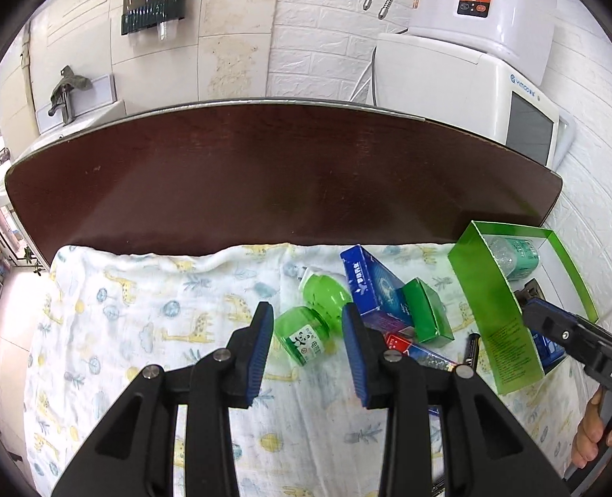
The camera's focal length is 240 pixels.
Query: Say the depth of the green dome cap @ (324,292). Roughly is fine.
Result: Roughly 0.19 metres.
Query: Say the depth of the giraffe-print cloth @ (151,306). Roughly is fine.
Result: Roughly 0.21 metres.
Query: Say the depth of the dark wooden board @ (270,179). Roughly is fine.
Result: Roughly 0.19 metres.
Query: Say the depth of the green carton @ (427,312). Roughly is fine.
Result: Roughly 0.18 metres.
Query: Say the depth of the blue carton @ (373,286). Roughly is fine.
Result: Roughly 0.15 metres.
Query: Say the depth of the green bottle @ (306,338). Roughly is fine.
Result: Roughly 0.17 metres.
